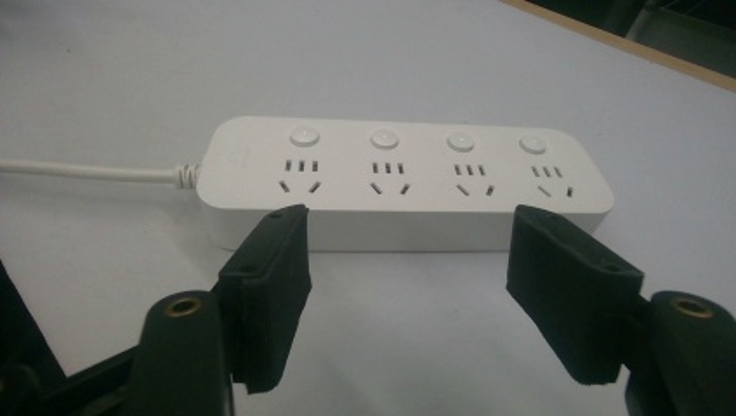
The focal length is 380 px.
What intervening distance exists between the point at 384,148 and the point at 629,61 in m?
0.336

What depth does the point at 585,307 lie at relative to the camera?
7.3 centimetres

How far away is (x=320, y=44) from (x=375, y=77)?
0.069 metres

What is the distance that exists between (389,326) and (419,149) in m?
0.090

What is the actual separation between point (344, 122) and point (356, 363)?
123 millimetres

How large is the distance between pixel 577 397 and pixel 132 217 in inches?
8.61

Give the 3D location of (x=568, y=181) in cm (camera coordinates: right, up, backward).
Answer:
(10.3, 1.4, -19.3)

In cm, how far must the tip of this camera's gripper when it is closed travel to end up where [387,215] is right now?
5.7

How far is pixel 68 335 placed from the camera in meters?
0.148

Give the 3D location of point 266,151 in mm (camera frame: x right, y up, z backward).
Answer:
(-50, 28, -185)

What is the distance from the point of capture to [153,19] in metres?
0.335

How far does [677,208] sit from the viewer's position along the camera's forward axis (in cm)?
23.6

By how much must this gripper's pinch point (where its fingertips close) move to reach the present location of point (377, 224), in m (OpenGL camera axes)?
(-0.004, -0.001, -0.060)

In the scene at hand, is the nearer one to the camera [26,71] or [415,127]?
[415,127]

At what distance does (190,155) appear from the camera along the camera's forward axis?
0.731ft

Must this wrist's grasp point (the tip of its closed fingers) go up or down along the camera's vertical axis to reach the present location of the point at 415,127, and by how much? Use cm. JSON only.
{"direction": "up", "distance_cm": 5.1}

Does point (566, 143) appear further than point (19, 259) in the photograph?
Yes

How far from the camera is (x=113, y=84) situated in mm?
264

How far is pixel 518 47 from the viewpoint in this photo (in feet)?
1.216

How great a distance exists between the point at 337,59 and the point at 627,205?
0.239 metres

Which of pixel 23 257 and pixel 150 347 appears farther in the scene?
pixel 23 257

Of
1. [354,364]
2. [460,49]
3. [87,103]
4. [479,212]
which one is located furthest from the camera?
[460,49]

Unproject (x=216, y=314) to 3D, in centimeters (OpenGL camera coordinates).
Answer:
(-2.6, -1.8, -6.4)

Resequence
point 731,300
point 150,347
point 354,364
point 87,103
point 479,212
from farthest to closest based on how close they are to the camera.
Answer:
point 87,103 → point 731,300 → point 479,212 → point 354,364 → point 150,347

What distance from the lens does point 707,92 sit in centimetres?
35.0

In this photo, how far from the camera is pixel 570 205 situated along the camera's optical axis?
18.1cm

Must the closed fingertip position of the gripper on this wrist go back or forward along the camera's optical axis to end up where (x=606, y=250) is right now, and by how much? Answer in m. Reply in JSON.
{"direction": "back", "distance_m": 0.035}
